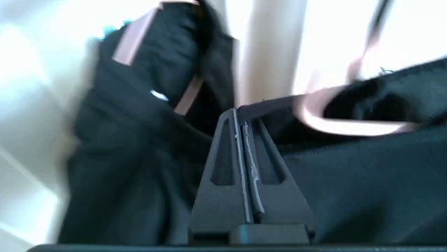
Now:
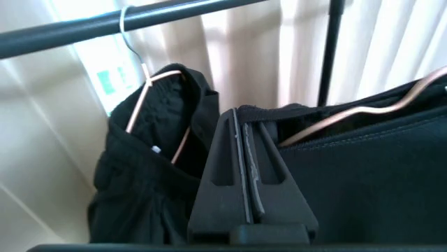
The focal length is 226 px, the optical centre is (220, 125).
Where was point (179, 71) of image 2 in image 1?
[194, 1]
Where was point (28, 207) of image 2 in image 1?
[17, 154]
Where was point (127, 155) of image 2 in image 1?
[119, 96]
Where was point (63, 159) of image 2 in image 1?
[52, 105]
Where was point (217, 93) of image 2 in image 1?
[232, 39]
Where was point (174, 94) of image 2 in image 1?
[183, 32]
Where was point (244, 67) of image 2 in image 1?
[267, 14]
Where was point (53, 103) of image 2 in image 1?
[36, 35]
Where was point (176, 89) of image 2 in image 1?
[186, 27]
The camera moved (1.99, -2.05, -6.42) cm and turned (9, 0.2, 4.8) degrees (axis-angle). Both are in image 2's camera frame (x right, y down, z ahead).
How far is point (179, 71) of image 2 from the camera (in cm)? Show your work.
Same point in image 1: (194, 1)
Lens distortion: small
Without the rotation = (194, 1) rotated by (-9, -0.2, -4.8) degrees = (187, 46)
Shift in y = 46 - 71 = -25 px
Pixels from centre = 46 - 125 = -79 px
Depth = (focal length * move down - pixels from centre * move ahead) / shift = (226 * (-2.05) - (-79) * (-6.42)) / (-25) = (-463.3 - 507.18) / (-25) = -970.48 / (-25) = 38.8 cm
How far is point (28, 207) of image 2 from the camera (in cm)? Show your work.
Same point in image 1: (17, 154)
Lens distortion: small
Without the rotation = (17, 154) rotated by (-9, -0.2, -4.8) degrees = (12, 209)
Shift in x = 12 - 28 = -16 px
Pixels from centre = 12 - 220 = -208 px
Depth = (focal length * move right - pixels from centre * move ahead) / shift = (226 * 1.99 - (-208) * (-6.42)) / (-16) = (449.74 - 1335.36) / (-16) = -885.62 / (-16) = 55.4 cm
